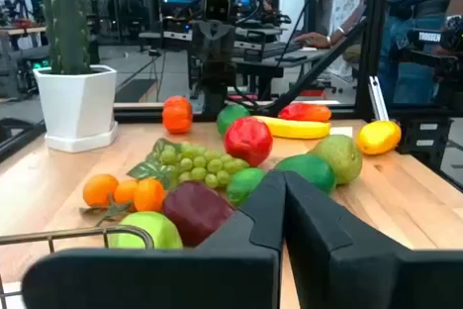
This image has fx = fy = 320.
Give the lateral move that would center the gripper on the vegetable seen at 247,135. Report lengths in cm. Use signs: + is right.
-1.8
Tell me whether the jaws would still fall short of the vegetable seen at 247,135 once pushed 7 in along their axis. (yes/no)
yes
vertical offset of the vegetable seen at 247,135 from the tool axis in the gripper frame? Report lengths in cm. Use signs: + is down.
11.9
